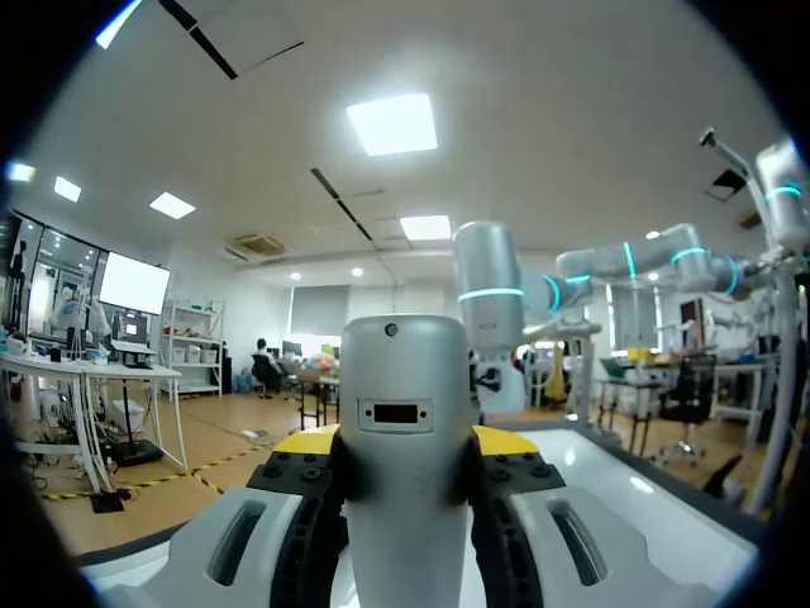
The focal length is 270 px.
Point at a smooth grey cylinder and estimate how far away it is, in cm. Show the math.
Location: (487, 271)
Endpoints: (459, 291), (521, 283)
Span in pixels = √((521 - 459)² + (291 - 283)²) = 63 px
Actual span ≈ 9.2 cm
Depth = focal length × actual span / span in pixels = 270 × 9.2 / 63 = 39.4 cm
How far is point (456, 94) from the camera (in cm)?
138.8
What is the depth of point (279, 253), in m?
4.270
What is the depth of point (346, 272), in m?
4.934
